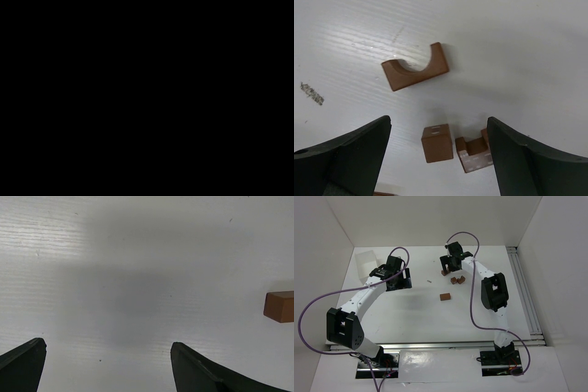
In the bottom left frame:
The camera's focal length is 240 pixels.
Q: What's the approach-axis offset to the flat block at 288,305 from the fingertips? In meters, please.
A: Approximately 0.101 m
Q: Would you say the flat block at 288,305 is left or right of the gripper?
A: Right
